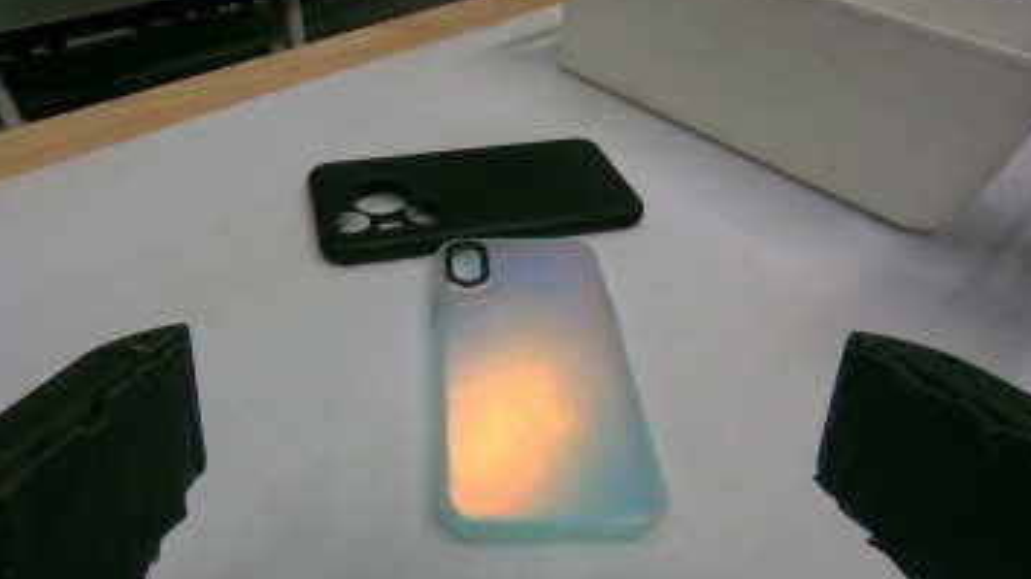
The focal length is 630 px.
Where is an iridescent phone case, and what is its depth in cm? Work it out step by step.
Location: (537, 391)
Edge pixels: (437, 393), (635, 387)
Size in the image = √((635 − 437)² + (393 − 387)²) = 198 px
Real size ≈ 7.7 cm
Distance from the camera = focal length × real size / size in the image = 630 × 7.7 / 198 = 24.5 cm
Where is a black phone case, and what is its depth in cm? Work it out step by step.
Location: (470, 199)
Edge pixels: (315, 216), (628, 184)
Size in the image = √((628 − 315)² + (216 − 184)²) = 315 px
Real size ≈ 16.2 cm
Distance from the camera = focal length × real size / size in the image = 630 × 16.2 / 315 = 32.4 cm
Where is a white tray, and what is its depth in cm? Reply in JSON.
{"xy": [840, 97], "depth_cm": 31.7}
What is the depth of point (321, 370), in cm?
24.9
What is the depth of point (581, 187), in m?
0.33
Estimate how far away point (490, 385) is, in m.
0.25
